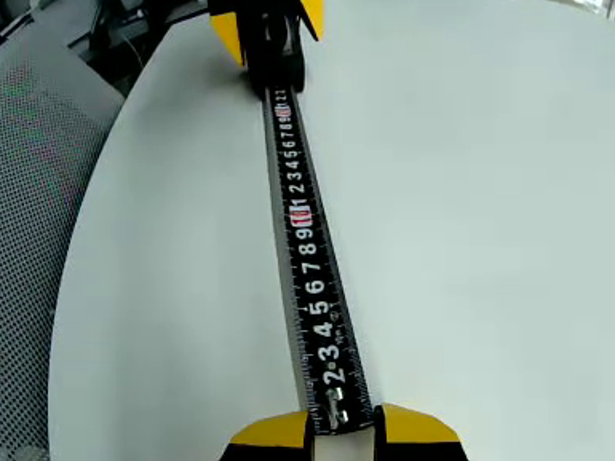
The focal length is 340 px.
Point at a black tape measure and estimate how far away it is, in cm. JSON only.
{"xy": [339, 407], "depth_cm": 11.5}
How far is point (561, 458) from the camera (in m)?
0.104
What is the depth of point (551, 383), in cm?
12.3
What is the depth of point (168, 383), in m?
0.131
